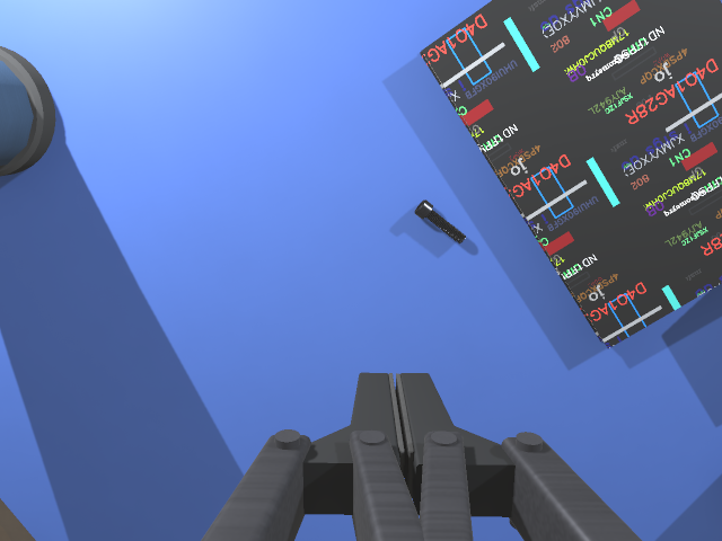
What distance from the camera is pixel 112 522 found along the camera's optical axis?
50.7 centimetres

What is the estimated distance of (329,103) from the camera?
42.6cm

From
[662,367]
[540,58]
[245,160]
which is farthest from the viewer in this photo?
[662,367]

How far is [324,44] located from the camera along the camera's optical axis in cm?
41.7

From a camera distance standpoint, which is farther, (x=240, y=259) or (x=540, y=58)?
(x=240, y=259)

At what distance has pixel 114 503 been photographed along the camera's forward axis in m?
0.502

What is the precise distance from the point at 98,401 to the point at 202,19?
29.8cm

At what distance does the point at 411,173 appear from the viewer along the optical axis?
0.437 meters

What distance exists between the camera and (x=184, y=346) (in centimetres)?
46.9

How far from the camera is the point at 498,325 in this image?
46.5 centimetres

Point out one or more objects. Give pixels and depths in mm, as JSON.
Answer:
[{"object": "book", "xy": [628, 145], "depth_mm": 419}, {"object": "bolt", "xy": [439, 221], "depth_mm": 436}]

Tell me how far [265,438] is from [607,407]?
0.265 m

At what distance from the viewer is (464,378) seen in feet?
1.558

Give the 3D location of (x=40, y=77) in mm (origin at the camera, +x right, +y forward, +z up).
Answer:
(-221, 417, 133)

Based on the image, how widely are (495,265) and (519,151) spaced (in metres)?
0.084

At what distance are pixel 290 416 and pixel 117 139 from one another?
24.3cm

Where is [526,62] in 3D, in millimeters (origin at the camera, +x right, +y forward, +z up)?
(107, 406, 135)

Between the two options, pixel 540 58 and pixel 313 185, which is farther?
pixel 313 185
